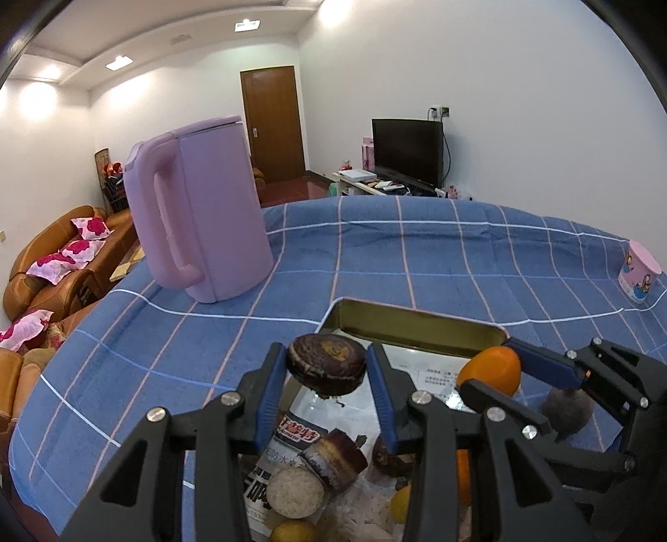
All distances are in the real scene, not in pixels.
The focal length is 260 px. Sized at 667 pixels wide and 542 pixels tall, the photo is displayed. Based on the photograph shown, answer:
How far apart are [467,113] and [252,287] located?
1.58 m

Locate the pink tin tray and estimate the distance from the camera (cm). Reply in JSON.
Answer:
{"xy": [417, 322], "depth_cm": 20.2}

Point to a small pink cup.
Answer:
[639, 269]

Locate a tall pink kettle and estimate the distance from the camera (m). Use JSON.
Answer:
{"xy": [200, 208], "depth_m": 0.240}

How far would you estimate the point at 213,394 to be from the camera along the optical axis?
0.620 ft

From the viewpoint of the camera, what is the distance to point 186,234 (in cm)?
24.6

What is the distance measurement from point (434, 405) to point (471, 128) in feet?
5.40

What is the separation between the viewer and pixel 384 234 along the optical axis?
353 mm

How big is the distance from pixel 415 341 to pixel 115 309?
1.197ft

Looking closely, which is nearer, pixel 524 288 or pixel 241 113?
pixel 524 288

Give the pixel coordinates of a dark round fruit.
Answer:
(570,410)

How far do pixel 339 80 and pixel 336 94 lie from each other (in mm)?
205

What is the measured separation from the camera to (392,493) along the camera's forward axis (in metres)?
0.12

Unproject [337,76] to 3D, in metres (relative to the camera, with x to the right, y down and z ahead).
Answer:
(0.124, -2.428, 2.225)

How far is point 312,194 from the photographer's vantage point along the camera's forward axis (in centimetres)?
327.1

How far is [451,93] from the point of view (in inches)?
43.89

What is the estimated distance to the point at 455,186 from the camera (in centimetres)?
144.2

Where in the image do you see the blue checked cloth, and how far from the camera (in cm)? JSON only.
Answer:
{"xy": [417, 259], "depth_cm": 33.0}

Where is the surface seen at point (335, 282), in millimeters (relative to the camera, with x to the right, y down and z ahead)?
(11, -3, 312)

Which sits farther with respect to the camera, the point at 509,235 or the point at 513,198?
the point at 513,198

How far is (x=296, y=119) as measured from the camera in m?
3.60

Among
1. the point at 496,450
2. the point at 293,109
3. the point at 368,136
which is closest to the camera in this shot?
the point at 496,450
